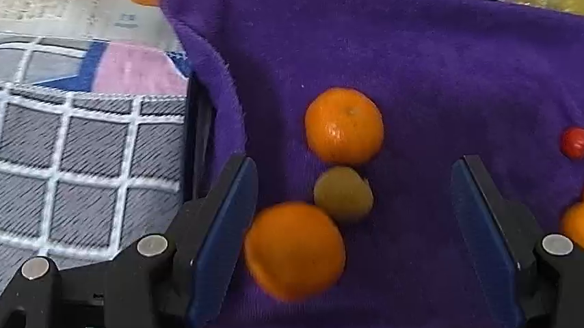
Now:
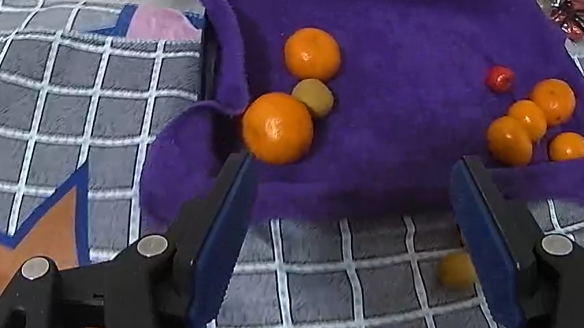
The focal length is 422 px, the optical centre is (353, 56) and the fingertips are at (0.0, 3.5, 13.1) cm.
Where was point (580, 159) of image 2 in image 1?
out of view
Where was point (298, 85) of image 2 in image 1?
[324, 176]
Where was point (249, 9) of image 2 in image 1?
[256, 50]
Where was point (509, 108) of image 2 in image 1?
out of view
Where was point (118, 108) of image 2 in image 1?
[81, 200]
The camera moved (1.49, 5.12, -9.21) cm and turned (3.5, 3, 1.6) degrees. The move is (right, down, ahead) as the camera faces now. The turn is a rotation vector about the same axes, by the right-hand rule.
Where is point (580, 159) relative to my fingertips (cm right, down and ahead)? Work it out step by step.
Match in image 1: out of view, so can't triangulate
Estimated depth ~ 28.5 cm
Right of the camera ~ 17.5 cm
Down from the camera ~ 7.9 cm
Offset = (right, down, depth) - fingertips = (17.5, 7.9, 28.5) - (0.0, 3.5, 13.1) = (17.5, 4.4, 15.4) cm
Is that point where the fingertips would close? no
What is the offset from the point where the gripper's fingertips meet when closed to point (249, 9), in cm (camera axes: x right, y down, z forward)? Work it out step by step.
Match in image 1: (256, 50)
Lens distortion: small
With the camera's turn undone = (256, 50) rotated by (-3.5, -3, -1.6) degrees = (233, 79)
Disparity in y = 79 - 9 = 70 px
Pixels from centre = 79 - 56 = 23 px
Depth = (focal length * move down - pixels from centre * move ahead) / disparity = (422 * 5.12 - 23 * (-9.21)) / 70 = (2160.64 - (-211.83)) / 70 = 2372.47 / 70 = 33.9 cm
Right of the camera ~ -8.6 cm
Down from the camera ~ -3.9 cm
Offset = (right, down, depth) - fingertips = (-8.6, -3.9, 33.9) - (0.0, 3.5, 13.1) = (-8.6, -7.4, 20.8) cm
Is that point where the fingertips would close? no
